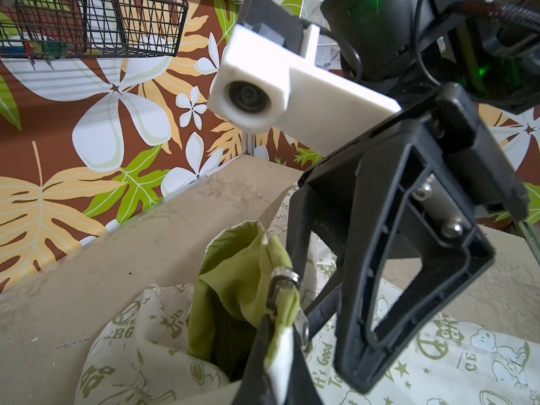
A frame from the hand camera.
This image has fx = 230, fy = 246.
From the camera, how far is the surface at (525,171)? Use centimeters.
approx. 46.0 centimeters
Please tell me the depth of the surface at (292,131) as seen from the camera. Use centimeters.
approx. 13.3 centimeters
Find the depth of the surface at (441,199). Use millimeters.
approx. 89 millimeters
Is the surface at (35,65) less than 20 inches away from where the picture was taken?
yes
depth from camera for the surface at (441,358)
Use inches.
approx. 10.5 inches
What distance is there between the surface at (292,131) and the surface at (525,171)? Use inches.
approx. 24.1 inches
